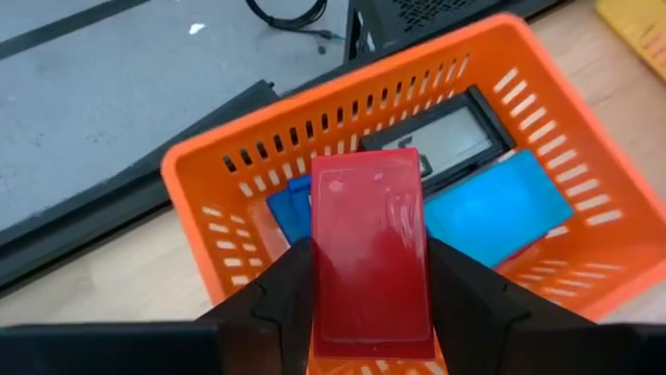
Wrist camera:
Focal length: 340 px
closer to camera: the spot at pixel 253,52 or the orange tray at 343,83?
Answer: orange tray at 343,83
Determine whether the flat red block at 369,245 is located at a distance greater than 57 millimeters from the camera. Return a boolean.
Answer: True
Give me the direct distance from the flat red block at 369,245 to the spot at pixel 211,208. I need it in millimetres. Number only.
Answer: 62
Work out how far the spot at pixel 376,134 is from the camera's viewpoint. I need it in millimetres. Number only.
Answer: 148
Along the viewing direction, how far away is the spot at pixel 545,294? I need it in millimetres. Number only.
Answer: 127
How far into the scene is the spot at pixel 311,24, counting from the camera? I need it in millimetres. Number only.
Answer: 1207
